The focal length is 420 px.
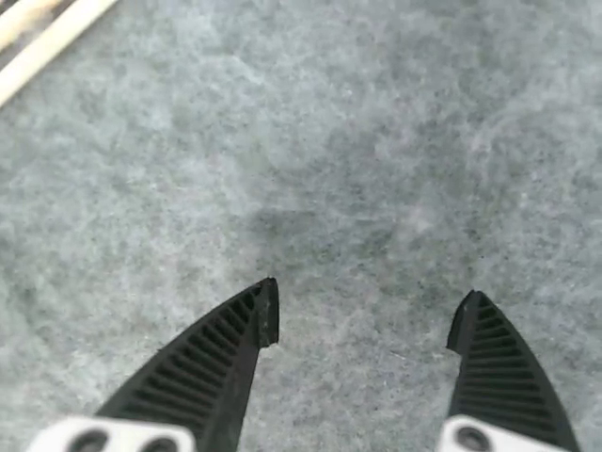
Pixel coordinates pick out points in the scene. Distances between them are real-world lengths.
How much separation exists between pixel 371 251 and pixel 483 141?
0.143ft

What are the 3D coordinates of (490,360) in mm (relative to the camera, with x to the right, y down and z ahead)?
(40, 29, 94)

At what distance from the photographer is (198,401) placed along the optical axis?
0.080m

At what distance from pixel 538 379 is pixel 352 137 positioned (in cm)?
7.4

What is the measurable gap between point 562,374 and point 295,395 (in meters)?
0.082

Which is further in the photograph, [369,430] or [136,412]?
[369,430]

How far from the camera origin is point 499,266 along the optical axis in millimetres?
124

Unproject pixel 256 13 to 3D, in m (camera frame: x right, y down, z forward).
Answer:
(-0.014, -0.057, 0.115)

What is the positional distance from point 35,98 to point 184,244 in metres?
0.058

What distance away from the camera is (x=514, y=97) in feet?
0.381

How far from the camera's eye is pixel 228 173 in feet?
0.399

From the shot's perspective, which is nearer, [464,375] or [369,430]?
[464,375]

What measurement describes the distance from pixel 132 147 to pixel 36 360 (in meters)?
0.074

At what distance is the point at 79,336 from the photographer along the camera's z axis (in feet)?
0.429

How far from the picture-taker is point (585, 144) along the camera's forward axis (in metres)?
0.118

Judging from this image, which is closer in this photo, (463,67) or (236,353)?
(236,353)

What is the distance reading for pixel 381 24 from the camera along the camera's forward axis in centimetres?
11.4

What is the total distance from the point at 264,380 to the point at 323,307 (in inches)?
1.17

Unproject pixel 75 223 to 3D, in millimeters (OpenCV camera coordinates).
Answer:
(-69, -1, 125)

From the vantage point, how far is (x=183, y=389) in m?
0.082

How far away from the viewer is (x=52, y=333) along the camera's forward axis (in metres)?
0.131
